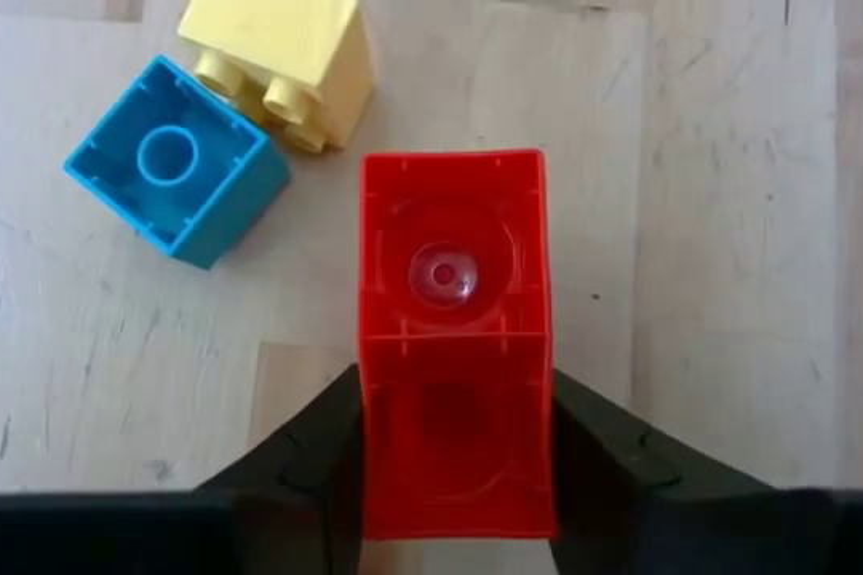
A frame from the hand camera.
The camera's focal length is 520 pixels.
Does the red block at (x=456, y=320) surpass 70 mm in width?

no

What's the span of the red block at (x=456, y=320) along its longest direction?

65 mm

Estimate the distance between the camera and the blue block at (x=174, y=160).

112 mm

